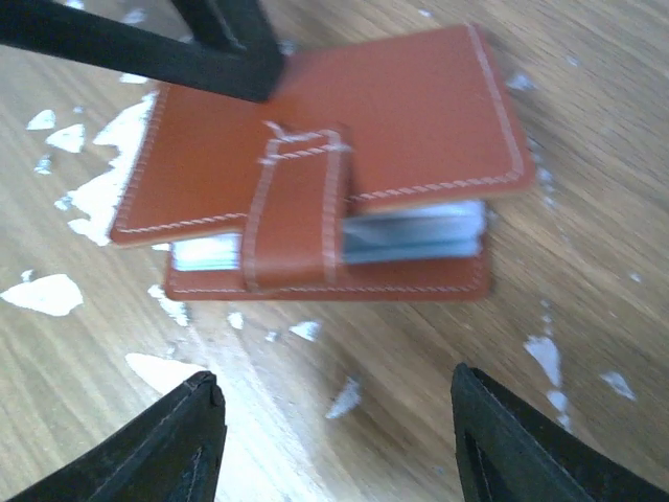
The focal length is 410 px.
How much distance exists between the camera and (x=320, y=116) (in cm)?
10.9

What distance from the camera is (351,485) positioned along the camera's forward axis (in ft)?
0.395

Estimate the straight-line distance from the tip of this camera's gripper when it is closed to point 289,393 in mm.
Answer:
38

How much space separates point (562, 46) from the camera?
126mm

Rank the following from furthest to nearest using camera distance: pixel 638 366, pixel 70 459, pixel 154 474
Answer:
pixel 70 459
pixel 638 366
pixel 154 474

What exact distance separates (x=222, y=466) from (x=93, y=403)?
54 mm

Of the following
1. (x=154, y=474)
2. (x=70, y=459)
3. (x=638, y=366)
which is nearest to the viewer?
(x=154, y=474)

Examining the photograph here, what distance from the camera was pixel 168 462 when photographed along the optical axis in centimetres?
7.0

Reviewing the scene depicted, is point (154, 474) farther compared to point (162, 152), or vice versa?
point (162, 152)

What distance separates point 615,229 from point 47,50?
0.144 meters

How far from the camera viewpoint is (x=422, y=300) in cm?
12.0

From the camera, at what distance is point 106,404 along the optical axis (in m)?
0.143

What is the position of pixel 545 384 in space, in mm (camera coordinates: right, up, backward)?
(58, -37, -113)

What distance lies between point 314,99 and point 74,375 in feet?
0.425

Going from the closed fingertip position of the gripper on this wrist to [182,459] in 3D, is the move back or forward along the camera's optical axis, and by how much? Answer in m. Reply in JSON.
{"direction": "back", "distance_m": 0.018}

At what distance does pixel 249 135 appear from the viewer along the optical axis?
10.9 centimetres

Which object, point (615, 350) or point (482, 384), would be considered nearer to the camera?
point (482, 384)

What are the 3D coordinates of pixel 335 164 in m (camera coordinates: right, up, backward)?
(0.000, 0.020, -0.092)

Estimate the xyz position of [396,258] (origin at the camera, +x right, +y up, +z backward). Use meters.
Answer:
(0.017, -0.002, -0.117)

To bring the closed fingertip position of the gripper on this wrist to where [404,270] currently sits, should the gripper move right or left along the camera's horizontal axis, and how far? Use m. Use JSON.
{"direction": "right", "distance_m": 0.019}

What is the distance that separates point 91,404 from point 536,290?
0.504 ft

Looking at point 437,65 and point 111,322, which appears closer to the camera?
point 437,65

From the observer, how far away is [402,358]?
123 millimetres

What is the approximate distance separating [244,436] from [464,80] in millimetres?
124

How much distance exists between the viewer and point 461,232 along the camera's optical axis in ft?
0.357

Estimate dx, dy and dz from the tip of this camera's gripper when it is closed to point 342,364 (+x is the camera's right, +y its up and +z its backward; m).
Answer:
(0.001, -0.002, -0.031)
